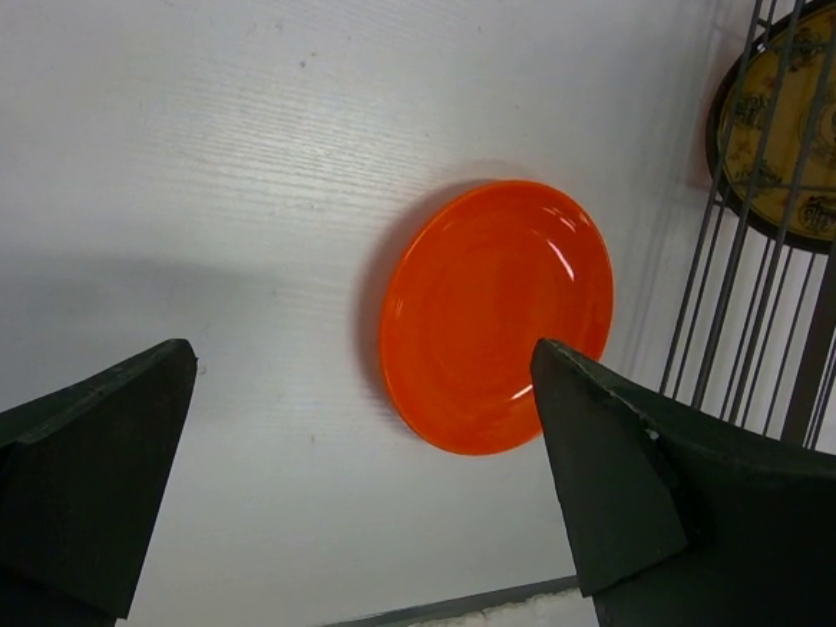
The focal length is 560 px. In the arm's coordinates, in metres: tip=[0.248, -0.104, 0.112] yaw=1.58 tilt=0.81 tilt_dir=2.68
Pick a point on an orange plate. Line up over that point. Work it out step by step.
Orange plate: pixel (506, 271)
Spot straight below the gripper: (259, 284)
Offset right in the image ≈ 0.134 m
Offset up in the image ≈ -0.003 m
Image right, in the arm's axes = (cos(yaw), sin(yaw)) = (cos(1.58), sin(1.58)) = (-0.009, 1.000)
Image up, in the arm's axes = (-sin(yaw), cos(yaw)) = (-1.000, -0.009)
Move = offset right · image right + offset up · image up = 0.134 · (-0.009, 1.000) + (-0.003) · (-1.000, -0.009) = (0.002, 0.134) m
Target = tip + move = (0.248, -0.104) + (0.002, 0.134) = (0.250, 0.030) m
Length of the move = √(0.002² + 0.134²) = 0.134 m
Lined up before moving (within 0.02 m)? 0.134 ≥ 0.02, so no
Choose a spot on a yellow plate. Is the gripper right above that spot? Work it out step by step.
Yellow plate: pixel (812, 225)
Spot straight below the gripper: (259, 284)
Offset right in the image ≈ 0.303 m
Offset up in the image ≈ 0.020 m
Image right, in the arm's axes = (cos(yaw), sin(yaw)) = (cos(1.58), sin(1.58)) = (-0.009, 1.000)
Image up, in the arm's axes = (-sin(yaw), cos(yaw)) = (-1.000, -0.009)
Move = offset right · image right + offset up · image up = 0.303 · (-0.009, 1.000) + 0.020 · (-1.000, -0.009) = (-0.023, 0.303) m
Target = tip + move = (0.248, -0.104) + (-0.023, 0.303) = (0.225, 0.199) m
Length of the move = √((-0.023)² + 0.303²) = 0.304 m
Lined up (within 0.02 m)? 0.304 ≥ 0.02, so no
